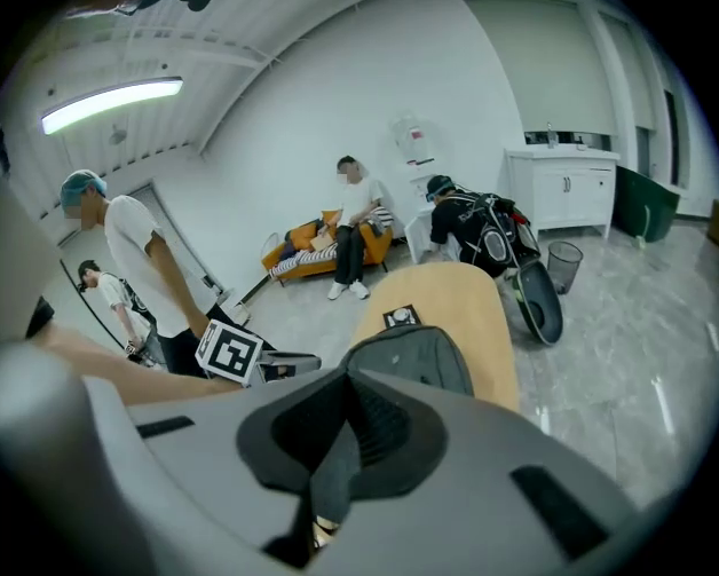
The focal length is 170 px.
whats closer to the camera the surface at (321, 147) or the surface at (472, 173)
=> surface at (472, 173)
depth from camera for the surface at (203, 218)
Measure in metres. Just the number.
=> 1.91
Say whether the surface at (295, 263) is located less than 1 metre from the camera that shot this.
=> Nope.
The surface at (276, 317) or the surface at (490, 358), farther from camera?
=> surface at (276, 317)
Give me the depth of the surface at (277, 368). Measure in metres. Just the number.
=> 0.23
